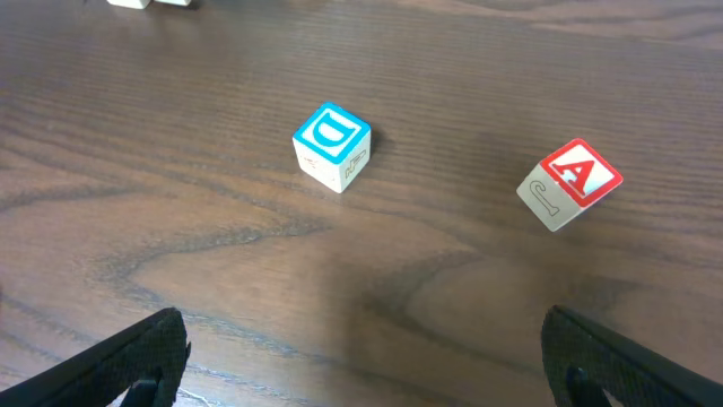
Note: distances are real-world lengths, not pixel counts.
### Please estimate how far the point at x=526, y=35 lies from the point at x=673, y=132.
108 millimeters

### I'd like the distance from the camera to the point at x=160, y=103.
229 millimeters

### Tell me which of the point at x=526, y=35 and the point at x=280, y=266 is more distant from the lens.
The point at x=526, y=35

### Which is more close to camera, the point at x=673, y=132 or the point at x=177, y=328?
The point at x=177, y=328

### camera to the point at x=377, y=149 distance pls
212 millimeters

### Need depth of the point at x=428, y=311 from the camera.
173 millimeters

